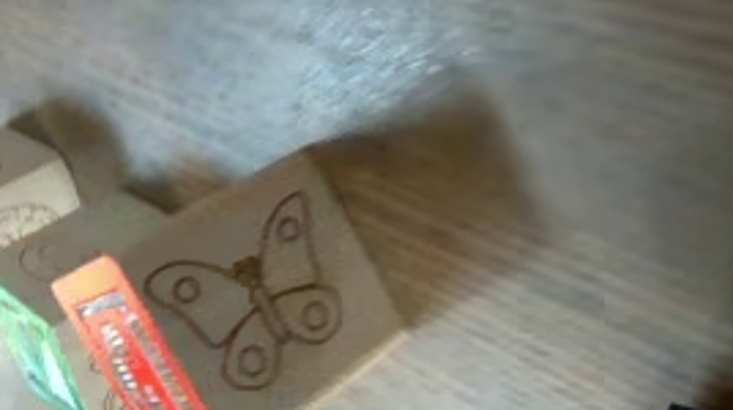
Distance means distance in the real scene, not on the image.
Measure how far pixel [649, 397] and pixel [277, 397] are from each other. Approximately 0.046 meters.
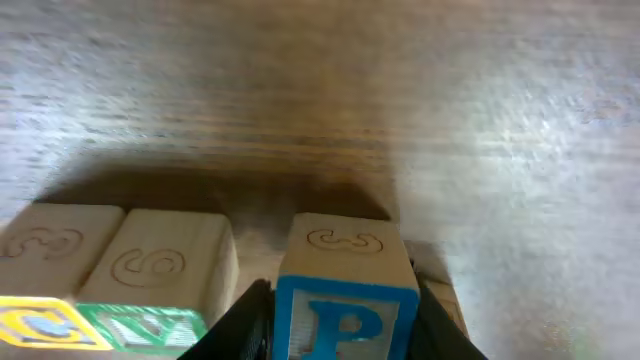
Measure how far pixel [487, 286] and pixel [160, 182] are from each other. Approximately 0.116 meters.
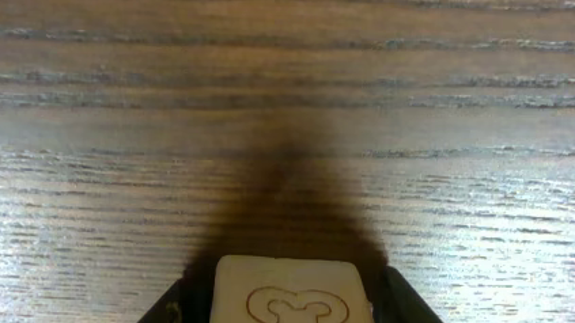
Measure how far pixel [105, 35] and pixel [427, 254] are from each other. Approximately 0.078 meters.
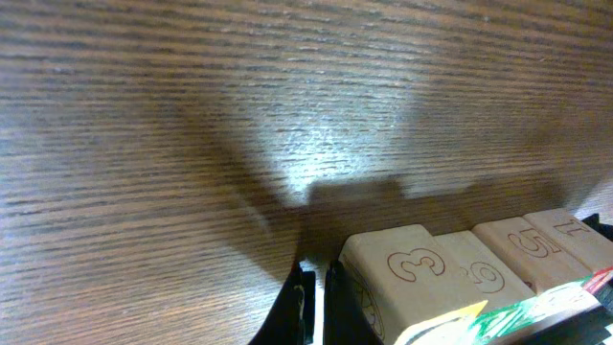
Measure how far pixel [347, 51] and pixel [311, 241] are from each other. Approximately 0.052 meters.
